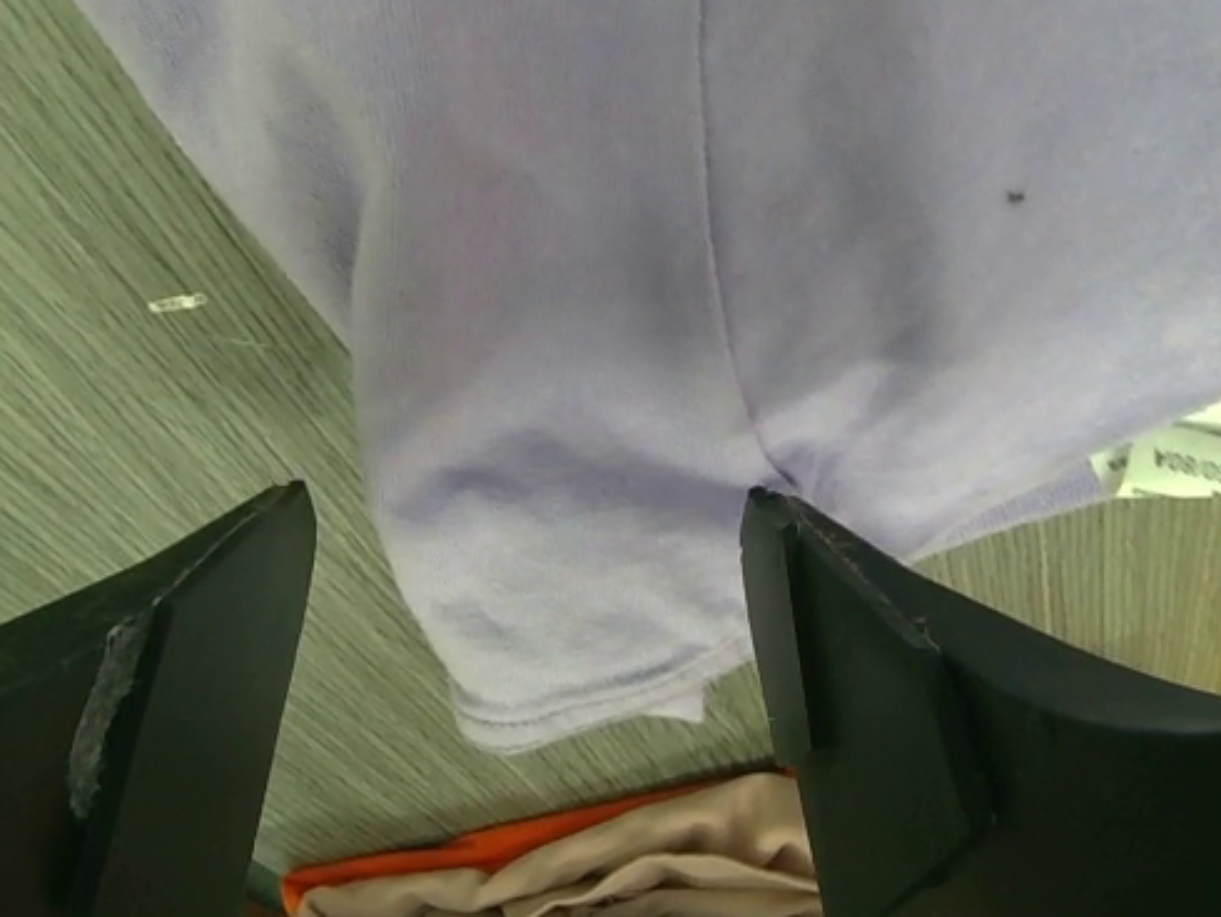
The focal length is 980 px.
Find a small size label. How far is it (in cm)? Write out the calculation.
Pixel: (1177, 462)
Edges: (1203, 432), (1203, 497)
Span in the image = 497 − 432 = 65 px
True span ≈ 1.2 cm
Distance = focal length × true span / span in the image = 980 × 1.2 / 65 = 18.1 cm
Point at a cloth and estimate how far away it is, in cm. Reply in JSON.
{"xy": [855, 155], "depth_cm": 13.6}
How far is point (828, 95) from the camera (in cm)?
12.9
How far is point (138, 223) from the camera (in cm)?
13.5
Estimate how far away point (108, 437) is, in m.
0.16
